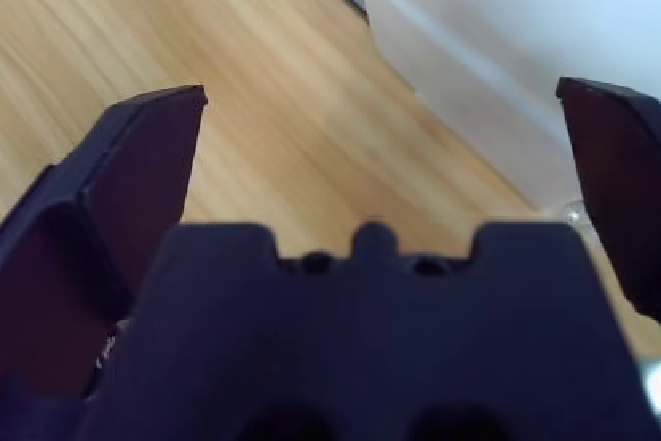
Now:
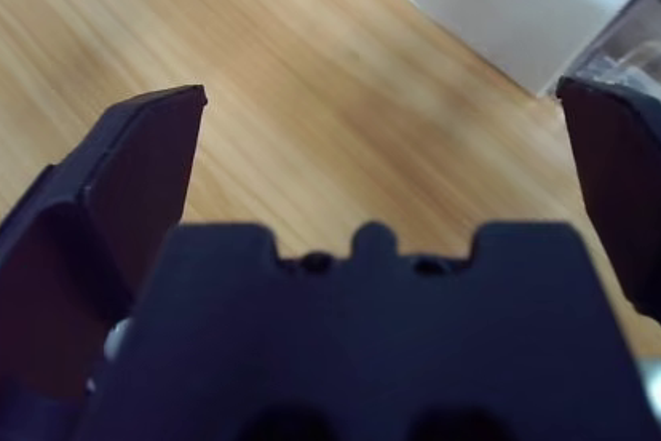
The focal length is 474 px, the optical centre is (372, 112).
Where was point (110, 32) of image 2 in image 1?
hidden
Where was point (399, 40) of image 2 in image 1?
[416, 144]
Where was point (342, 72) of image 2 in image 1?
[362, 170]
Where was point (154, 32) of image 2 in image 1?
hidden
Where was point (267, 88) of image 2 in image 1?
[290, 179]
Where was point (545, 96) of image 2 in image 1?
[548, 208]
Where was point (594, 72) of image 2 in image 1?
hidden
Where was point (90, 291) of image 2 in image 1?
on the gripper
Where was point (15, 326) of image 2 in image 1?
on the gripper
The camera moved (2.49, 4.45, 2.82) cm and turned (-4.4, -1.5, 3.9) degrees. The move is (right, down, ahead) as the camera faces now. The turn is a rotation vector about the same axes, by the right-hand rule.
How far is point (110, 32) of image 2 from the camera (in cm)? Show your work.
In image 1: hidden, so can't triangulate
Depth by eye ≈ 36.5 cm
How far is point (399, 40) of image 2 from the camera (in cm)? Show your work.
In image 1: (416, 144)
Lens distortion: small
With the camera's turn undone = (416, 144) rotated by (4.4, 1.5, -3.9) degrees = (429, 104)
Parallax in y = 104 - 40 = 64 px
Pixels from centre = 104 - 112 = -8 px
Depth = (focal length * move down - pixels from centre * move ahead) / parallax = (474 * 4.45 - (-8) * 2.82) / 64 = (2109.3 - (-22.56)) / 64 = 2131.86 / 64 = 33.3 cm
